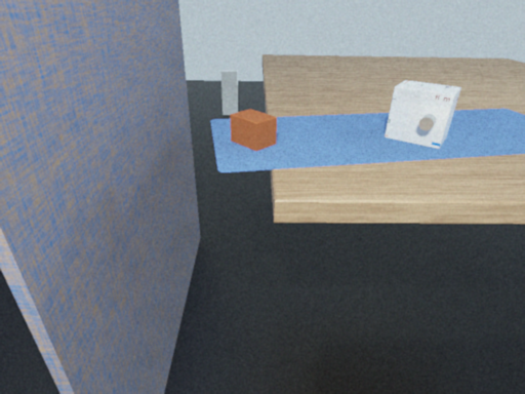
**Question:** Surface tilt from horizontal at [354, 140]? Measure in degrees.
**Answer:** roughly 0 deg

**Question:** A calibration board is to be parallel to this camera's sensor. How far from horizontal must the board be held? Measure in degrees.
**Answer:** roughly 60 deg

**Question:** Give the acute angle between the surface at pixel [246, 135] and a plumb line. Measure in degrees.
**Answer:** roughly 0 deg

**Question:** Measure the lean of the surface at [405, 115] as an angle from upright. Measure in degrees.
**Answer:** roughly 0 deg

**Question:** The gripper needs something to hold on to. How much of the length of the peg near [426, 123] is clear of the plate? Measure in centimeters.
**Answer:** roughly 1.9 centimetres

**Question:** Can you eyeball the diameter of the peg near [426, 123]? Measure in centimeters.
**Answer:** roughly 1.9 centimetres

